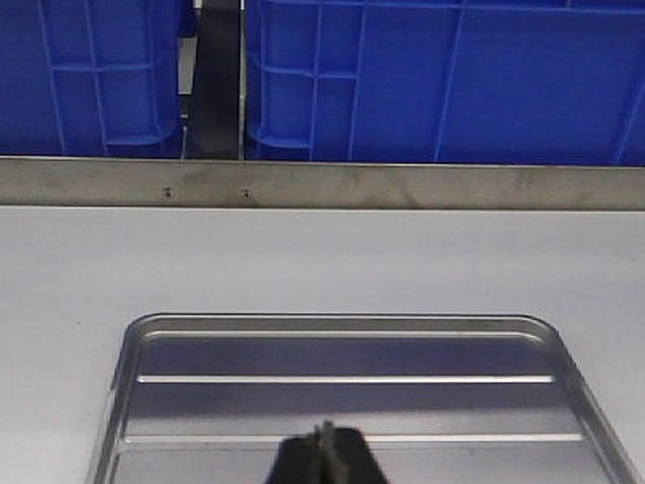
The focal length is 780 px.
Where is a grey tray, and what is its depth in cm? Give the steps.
Pixel: (481, 422)
Opposite edges: (104, 420), (605, 420)
Size in pixels = 605 - 104 = 501 px
Actual size ≈ 23.7 cm
Distance = focal length * actual size / size in pixels = 780 * 23.7 / 501 = 36.9 cm
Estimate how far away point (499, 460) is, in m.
0.358
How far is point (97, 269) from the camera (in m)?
0.494
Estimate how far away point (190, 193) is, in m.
0.573
